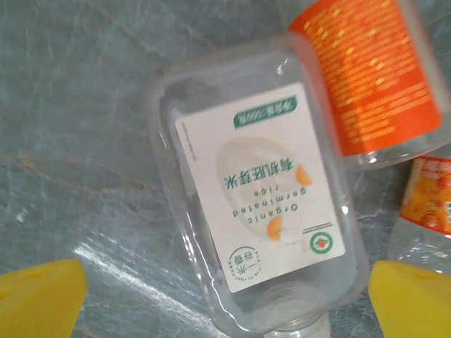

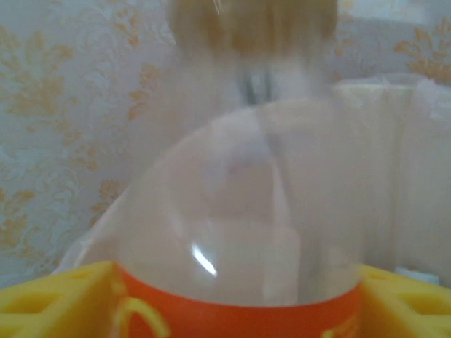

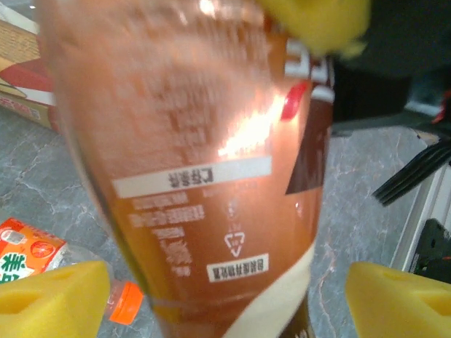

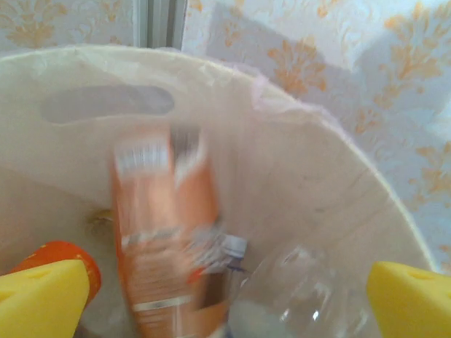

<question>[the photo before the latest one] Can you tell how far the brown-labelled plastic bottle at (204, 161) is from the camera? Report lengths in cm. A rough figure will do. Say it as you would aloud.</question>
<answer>Five centimetres.</answer>
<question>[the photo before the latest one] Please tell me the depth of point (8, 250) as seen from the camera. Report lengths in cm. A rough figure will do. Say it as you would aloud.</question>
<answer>Eighteen centimetres.</answer>
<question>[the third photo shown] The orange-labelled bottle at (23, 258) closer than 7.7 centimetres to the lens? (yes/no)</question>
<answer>No.</answer>
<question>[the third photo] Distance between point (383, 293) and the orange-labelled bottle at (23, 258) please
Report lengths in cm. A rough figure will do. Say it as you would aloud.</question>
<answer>Twenty-one centimetres.</answer>
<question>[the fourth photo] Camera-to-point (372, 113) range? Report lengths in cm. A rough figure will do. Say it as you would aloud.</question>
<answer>Twenty-two centimetres.</answer>
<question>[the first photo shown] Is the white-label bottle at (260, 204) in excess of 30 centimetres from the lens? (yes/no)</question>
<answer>No.</answer>
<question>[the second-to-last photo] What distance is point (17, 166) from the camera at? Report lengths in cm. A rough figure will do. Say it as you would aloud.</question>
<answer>Twenty-five centimetres.</answer>
